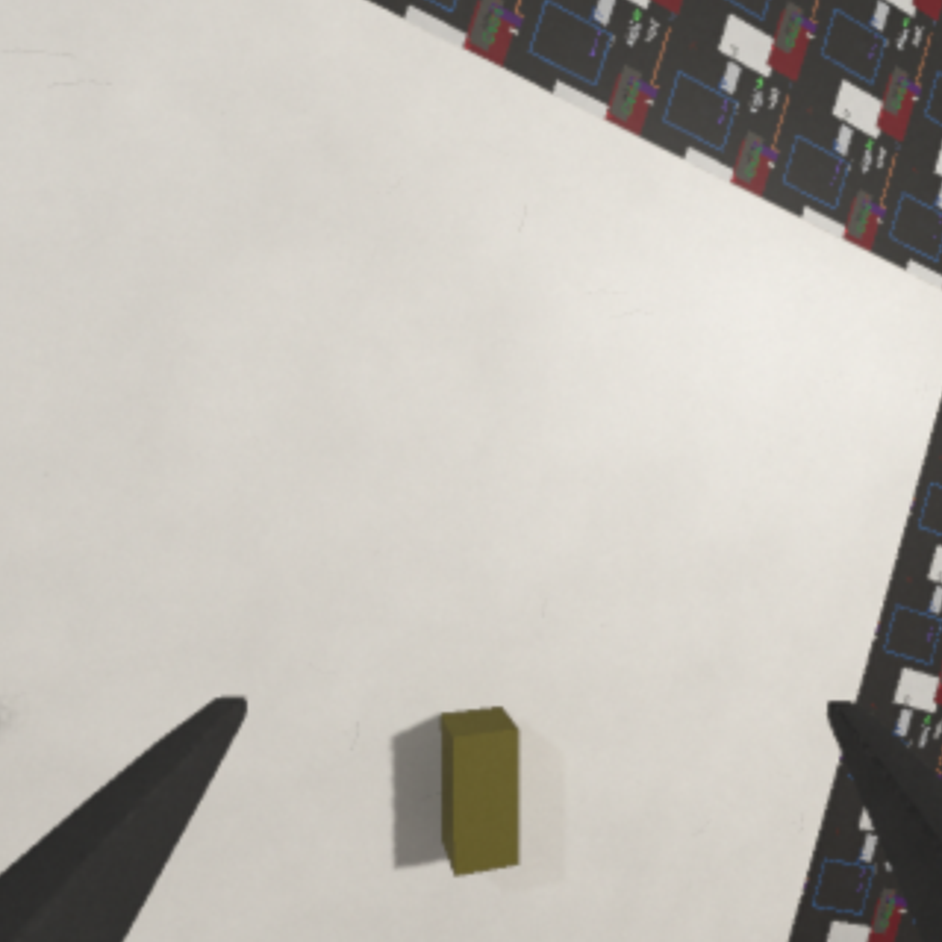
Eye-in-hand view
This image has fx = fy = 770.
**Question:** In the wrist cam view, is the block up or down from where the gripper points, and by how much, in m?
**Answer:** Down by 0.154 m

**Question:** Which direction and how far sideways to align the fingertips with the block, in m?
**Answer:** Left by 0.032 m

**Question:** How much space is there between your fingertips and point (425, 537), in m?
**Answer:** 0.228 m

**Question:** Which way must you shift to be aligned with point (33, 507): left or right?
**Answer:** Left

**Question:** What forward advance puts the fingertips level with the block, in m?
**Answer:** 0.164 m

